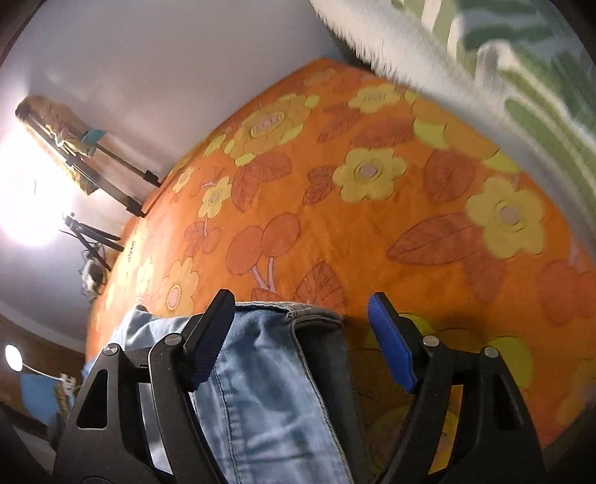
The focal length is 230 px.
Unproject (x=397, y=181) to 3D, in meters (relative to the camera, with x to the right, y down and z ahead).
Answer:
(0.079, -0.044, 0.171)

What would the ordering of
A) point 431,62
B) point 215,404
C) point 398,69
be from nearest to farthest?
1. point 215,404
2. point 431,62
3. point 398,69

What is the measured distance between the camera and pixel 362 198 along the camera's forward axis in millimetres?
181

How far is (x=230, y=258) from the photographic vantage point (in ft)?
0.752

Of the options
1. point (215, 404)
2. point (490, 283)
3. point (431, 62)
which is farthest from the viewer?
point (431, 62)

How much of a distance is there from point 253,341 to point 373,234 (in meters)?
0.111

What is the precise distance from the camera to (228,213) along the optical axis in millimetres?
269

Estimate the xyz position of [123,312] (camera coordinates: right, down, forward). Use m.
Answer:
(-0.346, 0.151, 0.336)

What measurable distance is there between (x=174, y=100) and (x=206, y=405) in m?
0.537

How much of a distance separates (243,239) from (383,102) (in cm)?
22.2

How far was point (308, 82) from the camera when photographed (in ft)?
1.127

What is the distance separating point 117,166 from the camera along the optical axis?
43.3cm

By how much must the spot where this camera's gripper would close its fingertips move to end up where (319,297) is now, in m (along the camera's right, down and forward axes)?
(0.013, 0.008, 0.032)

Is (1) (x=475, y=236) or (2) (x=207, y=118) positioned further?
(2) (x=207, y=118)

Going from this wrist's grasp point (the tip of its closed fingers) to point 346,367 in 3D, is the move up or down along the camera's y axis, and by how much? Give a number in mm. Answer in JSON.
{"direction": "down", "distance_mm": 41}

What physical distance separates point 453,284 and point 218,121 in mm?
532

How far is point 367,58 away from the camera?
0.254 m

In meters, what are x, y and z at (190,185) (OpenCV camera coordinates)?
(-0.196, -0.091, 0.377)

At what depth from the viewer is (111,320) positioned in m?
0.364

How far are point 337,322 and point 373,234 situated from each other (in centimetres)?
6.8

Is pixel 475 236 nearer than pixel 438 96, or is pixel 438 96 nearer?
pixel 475 236

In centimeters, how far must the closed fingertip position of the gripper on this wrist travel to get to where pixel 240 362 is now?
6.5

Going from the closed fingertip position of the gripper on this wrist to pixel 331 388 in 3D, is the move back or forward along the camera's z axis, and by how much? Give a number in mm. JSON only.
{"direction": "back", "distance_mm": 19}

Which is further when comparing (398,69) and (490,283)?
(398,69)

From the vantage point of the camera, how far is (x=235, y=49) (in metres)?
0.345

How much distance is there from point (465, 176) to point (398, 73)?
0.190 m

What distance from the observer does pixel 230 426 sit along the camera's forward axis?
0.395ft
